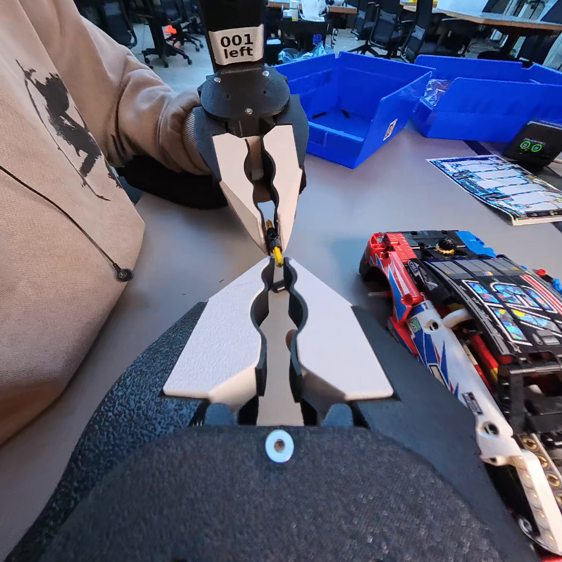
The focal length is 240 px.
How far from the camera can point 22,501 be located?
0.136m

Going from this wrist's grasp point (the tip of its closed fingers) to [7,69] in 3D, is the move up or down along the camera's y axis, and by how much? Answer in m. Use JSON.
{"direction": "up", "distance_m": 0.138}

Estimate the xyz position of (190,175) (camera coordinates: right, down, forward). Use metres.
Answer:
(-0.129, -0.150, 0.335)

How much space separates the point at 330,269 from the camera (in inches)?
10.24

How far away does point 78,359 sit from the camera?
0.595ft

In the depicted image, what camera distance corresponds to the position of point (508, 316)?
147 mm

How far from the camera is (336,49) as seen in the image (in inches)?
140.00

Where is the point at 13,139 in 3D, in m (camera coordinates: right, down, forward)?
(-0.188, -0.100, 0.166)

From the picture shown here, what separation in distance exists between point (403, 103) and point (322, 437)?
540 millimetres

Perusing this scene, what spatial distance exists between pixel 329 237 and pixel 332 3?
290.8cm

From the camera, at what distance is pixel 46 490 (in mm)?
140

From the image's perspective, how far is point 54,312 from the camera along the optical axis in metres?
0.171

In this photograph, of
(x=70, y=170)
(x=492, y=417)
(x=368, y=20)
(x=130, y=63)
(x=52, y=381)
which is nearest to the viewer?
(x=492, y=417)

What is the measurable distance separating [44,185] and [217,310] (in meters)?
0.200

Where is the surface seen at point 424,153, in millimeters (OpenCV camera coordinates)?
(280, -249, 459)

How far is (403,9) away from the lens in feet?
10.074

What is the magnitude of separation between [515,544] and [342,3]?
3.199 m

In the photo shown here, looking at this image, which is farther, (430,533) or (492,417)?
(492,417)

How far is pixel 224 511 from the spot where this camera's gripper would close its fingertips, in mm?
125

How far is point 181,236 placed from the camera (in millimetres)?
281

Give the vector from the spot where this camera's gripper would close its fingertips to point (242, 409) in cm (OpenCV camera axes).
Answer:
(-2.8, 10.7, 1.8)

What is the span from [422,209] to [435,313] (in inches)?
8.97

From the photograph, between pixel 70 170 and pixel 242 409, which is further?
pixel 70 170

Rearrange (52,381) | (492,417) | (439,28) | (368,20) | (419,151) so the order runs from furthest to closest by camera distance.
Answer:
(368,20) > (439,28) > (419,151) > (52,381) > (492,417)

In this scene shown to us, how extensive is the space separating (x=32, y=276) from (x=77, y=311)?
0.037 metres

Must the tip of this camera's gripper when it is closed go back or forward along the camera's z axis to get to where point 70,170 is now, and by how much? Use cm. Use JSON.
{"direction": "forward", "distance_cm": 5.2}

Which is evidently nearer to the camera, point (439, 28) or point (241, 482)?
point (241, 482)
